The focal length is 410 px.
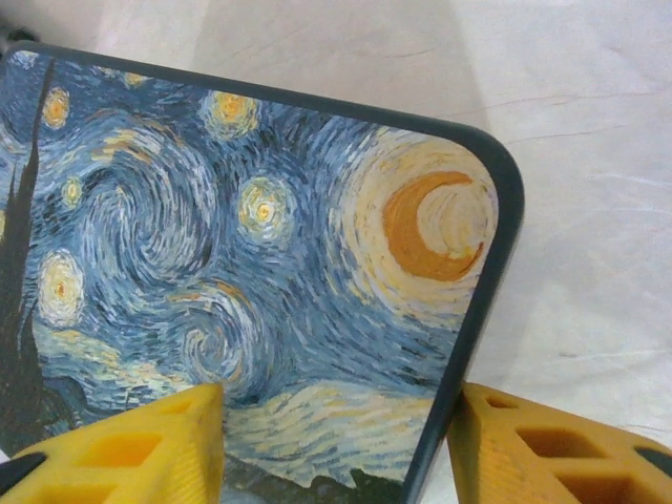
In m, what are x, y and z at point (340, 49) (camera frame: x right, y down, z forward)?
(0.004, -0.083, 0.168)

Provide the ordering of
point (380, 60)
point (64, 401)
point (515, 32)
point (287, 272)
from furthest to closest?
point (380, 60)
point (515, 32)
point (64, 401)
point (287, 272)

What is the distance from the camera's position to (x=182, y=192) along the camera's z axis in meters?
0.103

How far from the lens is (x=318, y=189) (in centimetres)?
8.8

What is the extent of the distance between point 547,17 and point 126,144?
0.452 ft

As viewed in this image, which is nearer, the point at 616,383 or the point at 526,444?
the point at 526,444

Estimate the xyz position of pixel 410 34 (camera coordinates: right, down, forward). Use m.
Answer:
(0.030, -0.083, 0.155)

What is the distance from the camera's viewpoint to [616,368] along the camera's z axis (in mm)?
123

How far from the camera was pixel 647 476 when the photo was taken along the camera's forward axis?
0.057 meters

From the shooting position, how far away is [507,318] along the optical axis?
0.449 feet

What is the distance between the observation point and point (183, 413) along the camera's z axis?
0.260 feet

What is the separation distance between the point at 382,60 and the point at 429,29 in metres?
0.020

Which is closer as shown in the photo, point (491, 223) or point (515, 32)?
point (491, 223)

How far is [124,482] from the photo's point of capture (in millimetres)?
57

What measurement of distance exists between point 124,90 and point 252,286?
0.217 ft

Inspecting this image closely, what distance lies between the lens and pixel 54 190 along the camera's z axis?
123 mm

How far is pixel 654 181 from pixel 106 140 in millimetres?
159
